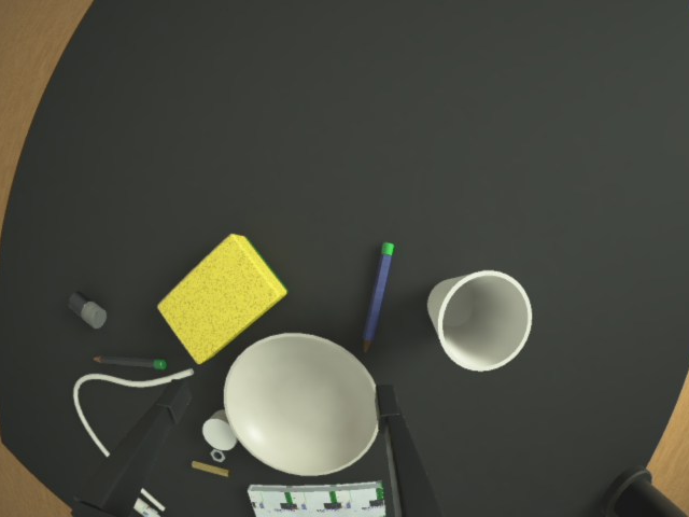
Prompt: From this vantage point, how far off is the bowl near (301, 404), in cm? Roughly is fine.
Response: 32 cm.

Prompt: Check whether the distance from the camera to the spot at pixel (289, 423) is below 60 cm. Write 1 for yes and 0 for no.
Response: 1

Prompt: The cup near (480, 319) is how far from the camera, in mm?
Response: 285 mm.

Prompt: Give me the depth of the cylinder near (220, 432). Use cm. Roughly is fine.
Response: 30 cm.

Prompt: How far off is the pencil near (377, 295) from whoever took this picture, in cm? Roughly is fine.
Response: 31 cm.

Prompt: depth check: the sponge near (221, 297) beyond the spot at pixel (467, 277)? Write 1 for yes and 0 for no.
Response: 1

